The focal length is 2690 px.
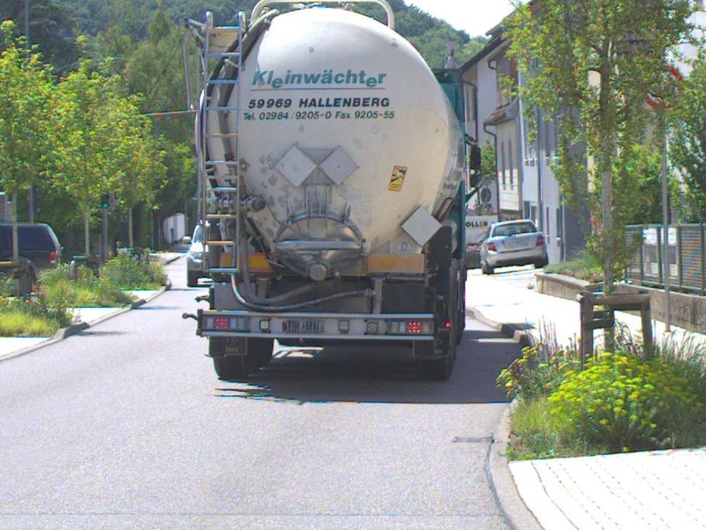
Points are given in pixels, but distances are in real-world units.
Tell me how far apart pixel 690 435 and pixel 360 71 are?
811 centimetres

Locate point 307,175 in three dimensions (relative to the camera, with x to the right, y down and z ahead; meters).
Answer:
(-0.43, -0.84, 25.59)

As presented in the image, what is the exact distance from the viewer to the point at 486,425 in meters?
22.1

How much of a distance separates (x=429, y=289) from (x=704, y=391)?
7210 millimetres

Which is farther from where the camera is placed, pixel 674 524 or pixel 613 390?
pixel 613 390

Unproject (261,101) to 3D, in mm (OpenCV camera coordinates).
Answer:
(-876, -1554, 25815)

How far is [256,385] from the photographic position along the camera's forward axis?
88.9ft

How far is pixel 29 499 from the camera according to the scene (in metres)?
16.2

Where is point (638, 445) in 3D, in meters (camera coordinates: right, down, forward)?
(1.98, 1.24, 18.65)

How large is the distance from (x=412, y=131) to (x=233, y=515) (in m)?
10.8

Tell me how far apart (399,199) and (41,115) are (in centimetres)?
1765

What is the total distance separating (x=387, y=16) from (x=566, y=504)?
11.2 metres

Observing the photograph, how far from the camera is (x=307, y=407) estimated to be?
24.3 meters

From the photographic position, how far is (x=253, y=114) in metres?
25.9

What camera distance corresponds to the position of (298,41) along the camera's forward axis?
2589cm

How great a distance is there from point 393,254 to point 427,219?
487 mm

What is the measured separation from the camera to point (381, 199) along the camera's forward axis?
2574 centimetres

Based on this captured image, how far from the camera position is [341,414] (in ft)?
76.9

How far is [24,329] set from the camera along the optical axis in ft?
129
